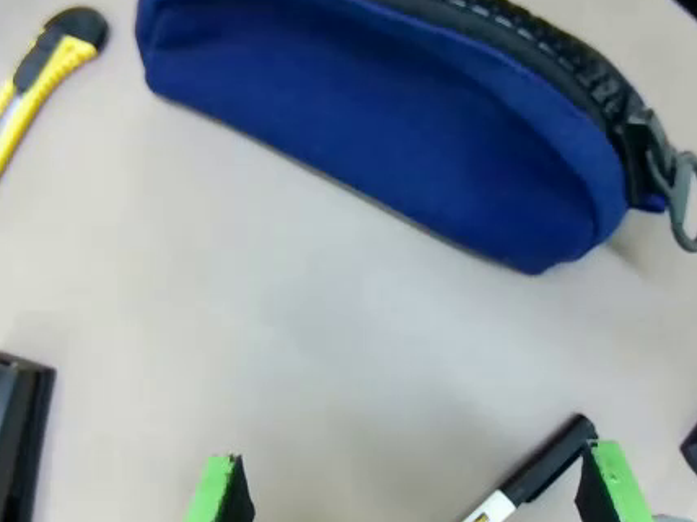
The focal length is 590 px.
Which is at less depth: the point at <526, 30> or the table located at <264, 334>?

the point at <526, 30>

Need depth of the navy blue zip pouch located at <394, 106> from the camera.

215 mm

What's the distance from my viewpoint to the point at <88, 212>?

247 mm

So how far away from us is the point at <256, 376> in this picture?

239 mm

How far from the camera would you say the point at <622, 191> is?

190 mm

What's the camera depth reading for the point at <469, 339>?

248 mm

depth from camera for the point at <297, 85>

227 mm

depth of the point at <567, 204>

203 mm

